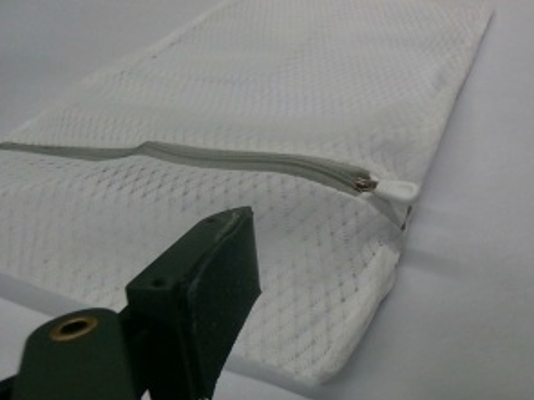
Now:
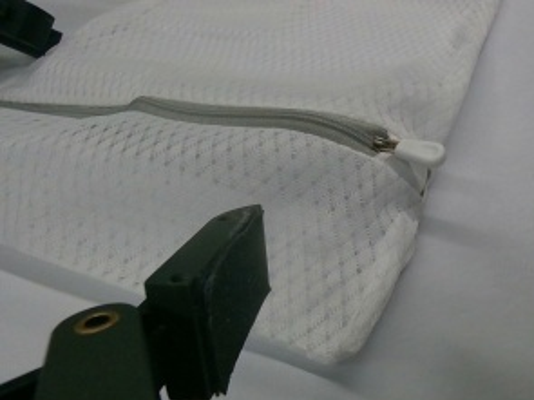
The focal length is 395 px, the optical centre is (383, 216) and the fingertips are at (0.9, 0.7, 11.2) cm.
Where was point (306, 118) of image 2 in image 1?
[296, 163]
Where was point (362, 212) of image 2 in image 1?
[346, 247]
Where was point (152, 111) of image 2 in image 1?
[158, 155]
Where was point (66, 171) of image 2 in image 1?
[78, 210]
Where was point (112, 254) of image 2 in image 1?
[118, 286]
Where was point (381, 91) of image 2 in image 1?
[363, 135]
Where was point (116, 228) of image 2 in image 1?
[123, 263]
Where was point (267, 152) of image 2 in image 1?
[260, 194]
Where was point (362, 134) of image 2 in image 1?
[346, 176]
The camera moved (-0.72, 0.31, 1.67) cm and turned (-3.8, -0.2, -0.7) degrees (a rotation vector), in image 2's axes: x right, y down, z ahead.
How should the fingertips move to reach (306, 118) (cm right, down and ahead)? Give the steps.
Match in image 1: (296, 163)
Lens distortion: small
Without the rotation = (296, 163) rotated by (3.8, 0.2, 0.7) degrees = (297, 135)
Parallax in y = 135 - 118 = 17 px
Pixels from centre = 135 - 216 = -81 px
Depth = (focal length * move down - pixels from centre * move ahead) / parallax = (395 * 0.31 - (-81) * 1.67) / 17 = (122.45 - (-135.27)) / 17 = 257.72 / 17 = 15.2 cm
Right of the camera = (x - centre x) * depth / focal length = (306 - 383) * 15.2 / 395 = -3.0 cm
Down from the camera = (y - centre y) * depth / focal length = (118 - 216) * 15.2 / 395 = -3.8 cm
From the fingertips = (right, down, depth) - fingertips = (-3.0, -3.8, 15.2) - (0.9, 0.7, 11.2) = (-3.9, -4.5, 4.0) cm
Between the fingers? no
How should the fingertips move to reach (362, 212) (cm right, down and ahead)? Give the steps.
Match in image 1: (346, 247)
Lens distortion: small
Without the rotation = (346, 247) rotated by (3.8, 0.2, 0.7) degrees = (347, 220)
Parallax in x = 347 - 362 = -15 px
Pixels from centre = 347 - 383 = -36 px
Depth = (focal length * move right - pixels from centre * move ahead) / parallax = (395 * (-0.72) - (-36) * 1.67) / (-15) = (-284.4 - (-60.12)) / (-15) = -224.28 / (-15) = 15.0 cm
Right of the camera = (x - centre x) * depth / focal length = (362 - 383) * 15.0 / 395 = -0.8 cm
Down from the camera = (y - centre y) * depth / focal length = (212 - 216) * 15.0 / 395 = -0.2 cm
From the fingertips = (right, down, depth) - fingertips = (-0.8, -0.2, 15.0) - (0.9, 0.7, 11.2) = (-1.7, -0.9, 3.8) cm
Between the fingers? no
